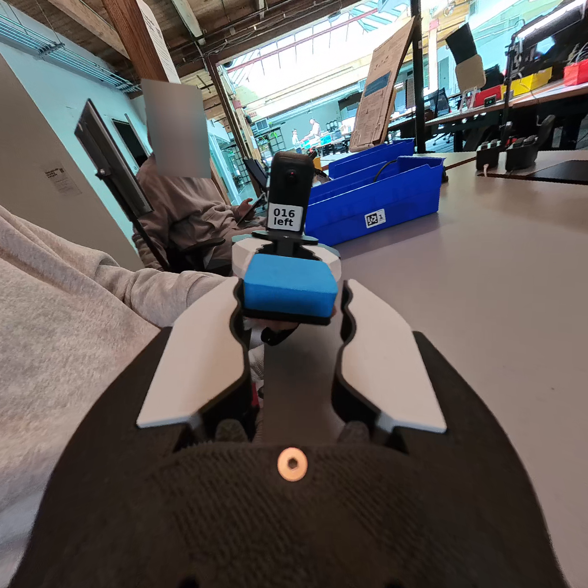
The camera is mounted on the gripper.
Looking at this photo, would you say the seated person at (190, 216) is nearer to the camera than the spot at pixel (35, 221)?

yes

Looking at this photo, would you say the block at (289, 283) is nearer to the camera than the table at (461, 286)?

yes

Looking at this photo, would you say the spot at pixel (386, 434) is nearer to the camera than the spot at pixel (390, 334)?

yes

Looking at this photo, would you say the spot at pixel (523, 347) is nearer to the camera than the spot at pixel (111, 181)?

yes

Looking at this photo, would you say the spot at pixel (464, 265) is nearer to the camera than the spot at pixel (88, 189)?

yes

